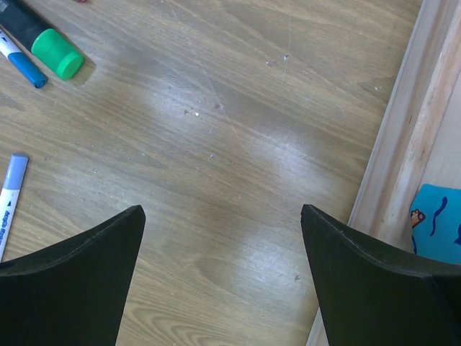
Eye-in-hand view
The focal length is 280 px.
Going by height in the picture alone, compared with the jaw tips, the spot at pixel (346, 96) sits higher.
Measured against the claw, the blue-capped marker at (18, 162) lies left.
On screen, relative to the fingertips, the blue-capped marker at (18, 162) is higher.
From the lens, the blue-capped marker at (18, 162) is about 24cm away.
